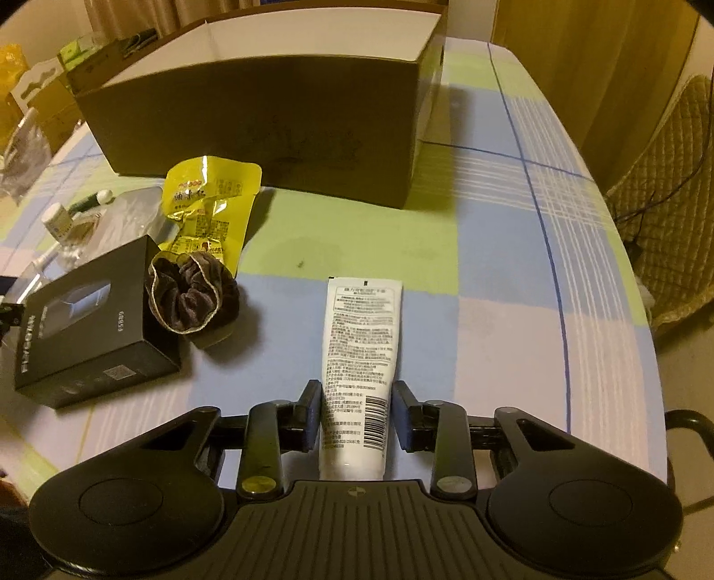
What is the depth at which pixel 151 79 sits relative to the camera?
6.88 inches

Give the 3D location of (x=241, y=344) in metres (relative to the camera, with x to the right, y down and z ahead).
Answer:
(-0.069, 0.022, 0.194)

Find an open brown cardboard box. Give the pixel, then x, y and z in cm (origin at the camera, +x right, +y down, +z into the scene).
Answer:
[268, 116], at (-5.9, -13.2, 19.6)

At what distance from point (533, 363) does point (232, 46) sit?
30.5cm

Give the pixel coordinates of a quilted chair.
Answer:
(670,223)

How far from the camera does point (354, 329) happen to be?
0.518ft

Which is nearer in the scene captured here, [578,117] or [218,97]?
[218,97]

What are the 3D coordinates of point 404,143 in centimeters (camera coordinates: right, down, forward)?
(3.2, -10.4, 19.0)

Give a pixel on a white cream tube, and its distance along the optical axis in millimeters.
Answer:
[362,335], 156 millimeters

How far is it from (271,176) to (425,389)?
199 millimetres

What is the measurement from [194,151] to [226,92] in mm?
79

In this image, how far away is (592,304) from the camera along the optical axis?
0.199 m

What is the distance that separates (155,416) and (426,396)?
16.3 centimetres

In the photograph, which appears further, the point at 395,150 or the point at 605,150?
the point at 605,150

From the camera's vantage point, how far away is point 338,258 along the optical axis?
0.224 metres

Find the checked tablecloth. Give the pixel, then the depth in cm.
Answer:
(513, 290), 20.8 cm

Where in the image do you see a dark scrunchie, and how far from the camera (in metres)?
[192, 295], 0.162 metres

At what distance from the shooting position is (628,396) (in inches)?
6.47

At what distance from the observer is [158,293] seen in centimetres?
15.3

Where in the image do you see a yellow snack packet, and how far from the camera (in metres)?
[210, 201], 0.221 metres

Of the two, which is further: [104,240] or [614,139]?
[614,139]

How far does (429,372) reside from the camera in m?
0.184

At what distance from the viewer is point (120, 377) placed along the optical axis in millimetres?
165
